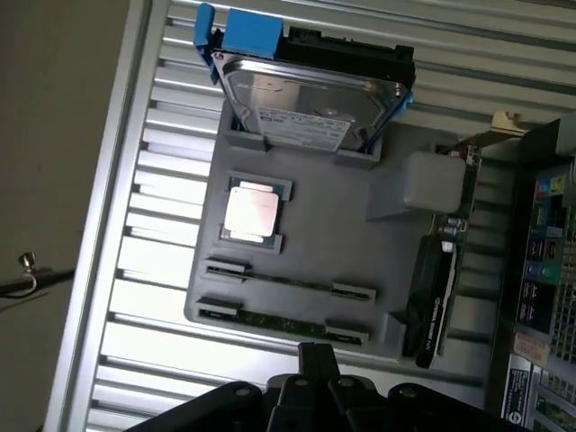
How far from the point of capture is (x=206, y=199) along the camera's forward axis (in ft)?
1.047

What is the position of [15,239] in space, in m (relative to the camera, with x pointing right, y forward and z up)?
(-0.955, 1.232, -0.069)

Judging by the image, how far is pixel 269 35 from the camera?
0.166 m

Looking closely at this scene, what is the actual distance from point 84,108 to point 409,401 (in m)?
1.434

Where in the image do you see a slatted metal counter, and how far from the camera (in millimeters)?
(163, 298), 324 millimeters

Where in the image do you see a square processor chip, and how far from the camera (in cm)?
(250, 211), 30.3 cm

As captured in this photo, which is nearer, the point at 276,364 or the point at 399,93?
the point at 399,93

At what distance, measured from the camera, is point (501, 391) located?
298 millimetres

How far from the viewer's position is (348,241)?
31.4 centimetres

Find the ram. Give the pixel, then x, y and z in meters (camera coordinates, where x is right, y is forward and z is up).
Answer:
(271,320), at (-0.014, 0.302, -0.086)

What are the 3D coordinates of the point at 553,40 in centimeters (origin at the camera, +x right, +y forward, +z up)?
(25.0, 33.0, 16.9)

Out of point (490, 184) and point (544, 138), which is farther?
point (490, 184)

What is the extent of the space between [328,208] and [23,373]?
140.9 cm

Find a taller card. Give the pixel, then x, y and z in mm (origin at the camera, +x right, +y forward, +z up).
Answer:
[441,288], at (105, 239, -46)

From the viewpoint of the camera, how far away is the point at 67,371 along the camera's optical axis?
0.319 meters

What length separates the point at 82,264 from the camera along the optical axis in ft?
1.061

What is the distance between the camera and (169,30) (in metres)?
0.335

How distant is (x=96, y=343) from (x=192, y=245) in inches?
4.93

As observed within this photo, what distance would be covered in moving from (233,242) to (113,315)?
0.136 m

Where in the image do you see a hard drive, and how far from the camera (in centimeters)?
(310,103), 20.1 centimeters

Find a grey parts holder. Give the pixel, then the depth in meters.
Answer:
(342, 234), 0.315 meters

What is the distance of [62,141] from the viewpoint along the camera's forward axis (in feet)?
4.052
